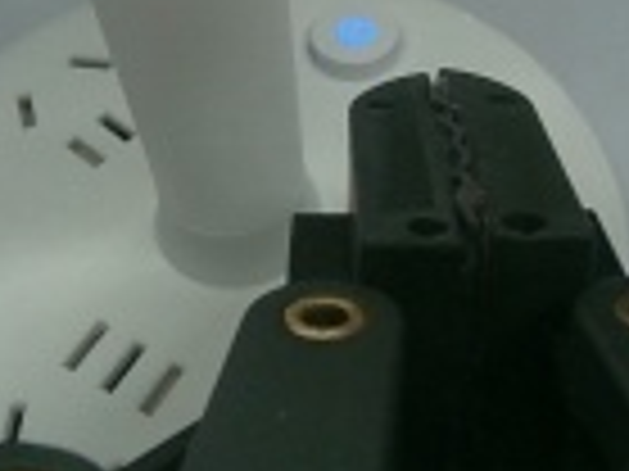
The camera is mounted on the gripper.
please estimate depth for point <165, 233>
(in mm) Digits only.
141

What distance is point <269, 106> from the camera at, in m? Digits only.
0.12

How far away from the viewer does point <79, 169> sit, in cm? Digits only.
15

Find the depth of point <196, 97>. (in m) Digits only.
0.11

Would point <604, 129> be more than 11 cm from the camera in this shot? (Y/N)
Y

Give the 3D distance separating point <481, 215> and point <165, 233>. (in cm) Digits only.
7

